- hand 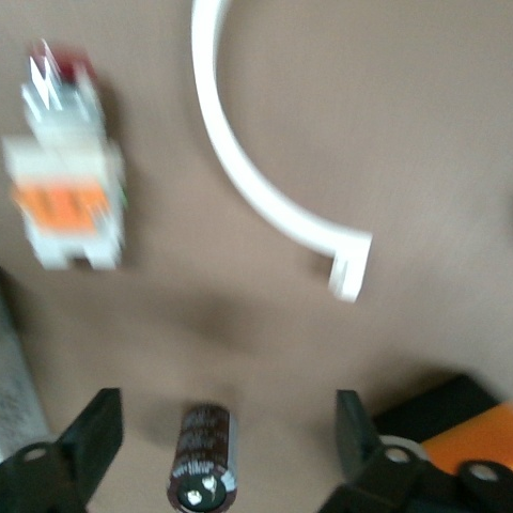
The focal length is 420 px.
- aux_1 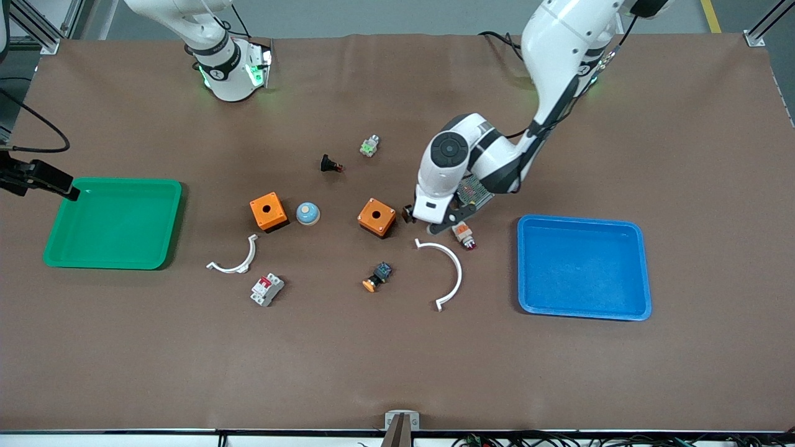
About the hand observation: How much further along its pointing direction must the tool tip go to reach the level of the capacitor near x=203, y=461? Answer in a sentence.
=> The axial distance from the jaws to the capacitor near x=203, y=461 is 0.2 inches.
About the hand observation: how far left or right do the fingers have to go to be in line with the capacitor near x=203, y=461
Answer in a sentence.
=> I need to move sideways to line up with the capacitor near x=203, y=461, and the move is 0.4 inches left.
